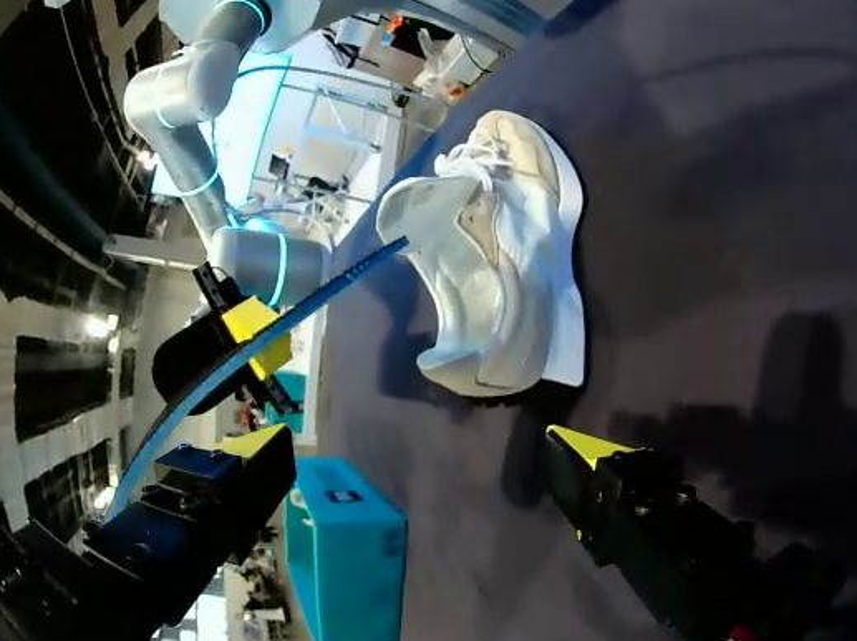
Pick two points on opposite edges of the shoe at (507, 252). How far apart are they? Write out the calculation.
Actual size ~ 14.0 cm
Edge pixels: (404, 254), (573, 252)
Apparent size = sqrt((573 - 404)**2 + (254 - 252)**2) = 169 px
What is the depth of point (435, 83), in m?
2.165
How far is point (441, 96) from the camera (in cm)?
227.9
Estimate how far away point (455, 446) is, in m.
0.385
